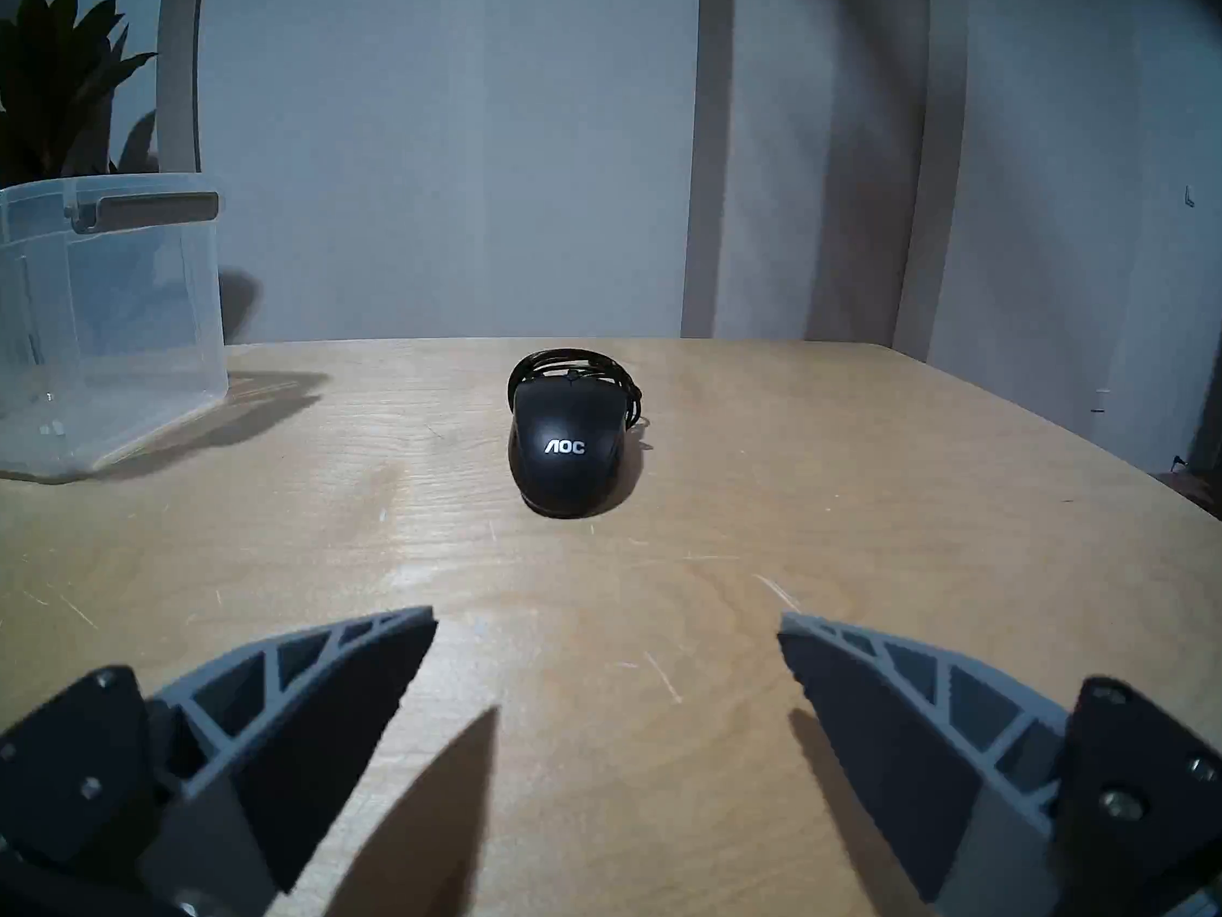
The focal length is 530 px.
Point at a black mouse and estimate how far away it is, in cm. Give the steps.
Pixel: (572, 399)
Endpoints: (510, 433), (625, 433)
Apparent size = 625 - 510 = 115 px
Physical size: about 5.3 cm
Distance from the camera = focal length * physical size / apparent size = 530 * 5.3 / 115 = 24.4 cm
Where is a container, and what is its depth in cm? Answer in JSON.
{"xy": [109, 246], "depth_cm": 24.1}
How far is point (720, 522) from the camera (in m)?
0.233
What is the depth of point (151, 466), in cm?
26.9
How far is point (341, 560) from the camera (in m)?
0.198
